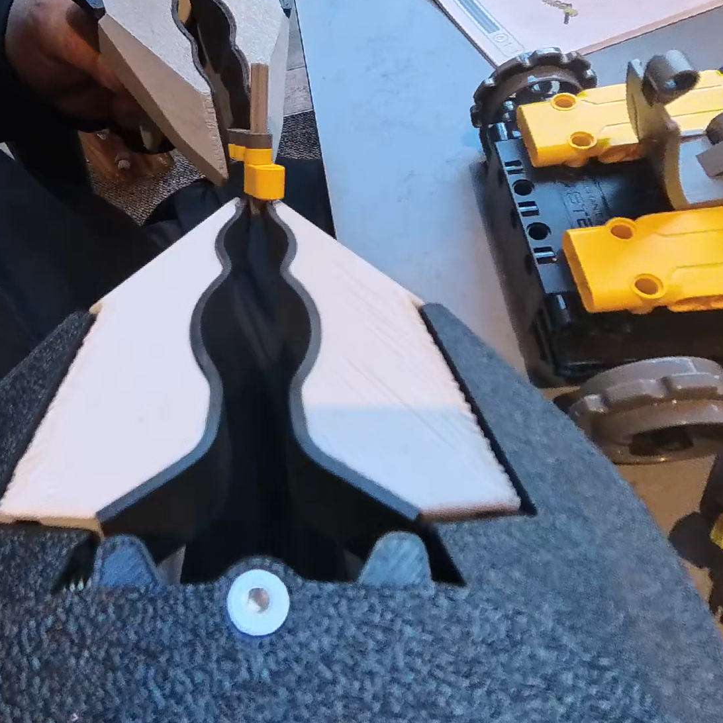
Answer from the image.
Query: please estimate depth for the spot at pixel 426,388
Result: 3.4 inches
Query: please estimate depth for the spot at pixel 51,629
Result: 2.0 inches
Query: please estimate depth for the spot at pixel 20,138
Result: 9.9 inches
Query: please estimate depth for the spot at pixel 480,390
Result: 3.4 inches
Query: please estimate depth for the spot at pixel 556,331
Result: 5.9 inches
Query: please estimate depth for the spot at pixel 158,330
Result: 3.4 inches
